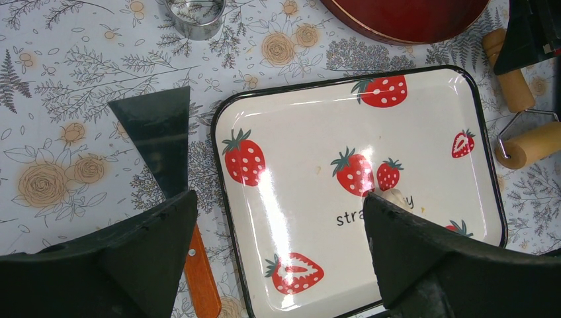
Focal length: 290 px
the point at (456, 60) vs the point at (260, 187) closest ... The point at (260, 187)
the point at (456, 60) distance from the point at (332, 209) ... 276 mm
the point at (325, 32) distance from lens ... 348 mm
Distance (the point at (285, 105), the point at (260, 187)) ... 99 mm
